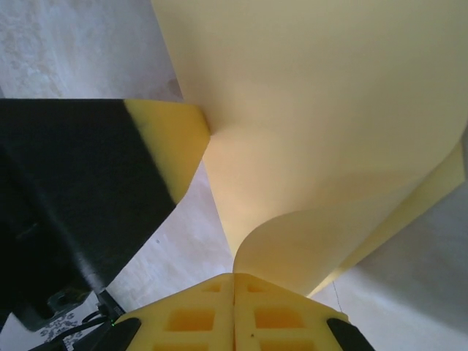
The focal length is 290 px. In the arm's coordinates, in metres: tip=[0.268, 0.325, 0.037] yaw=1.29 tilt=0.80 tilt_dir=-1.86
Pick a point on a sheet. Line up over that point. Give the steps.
Sheet: at (322, 109)
Going straight down, the gripper lands at: (281, 252)
Gap right in the picture ≈ 0.008 m
Gap up in the picture ≈ 0.054 m
Picture right, in the arm's axes = (cos(yaw), sin(yaw)) = (cos(1.29), sin(1.29)) = (0.277, 0.961)
Picture up, in the arm's axes = (-sin(yaw), cos(yaw)) = (-0.961, 0.277)
Move = gap right · picture right + gap up · picture up = 0.008 · (0.277, 0.961) + 0.054 · (-0.961, 0.277) = (-0.050, 0.023) m
New position = tip + move = (0.268, 0.325) + (-0.050, 0.023) = (0.218, 0.348) m
Distance to move = √((-0.050)² + 0.023²) = 0.055 m
Lined up before the move (within 0.02 m)? 0.055 ≥ 0.02, so no
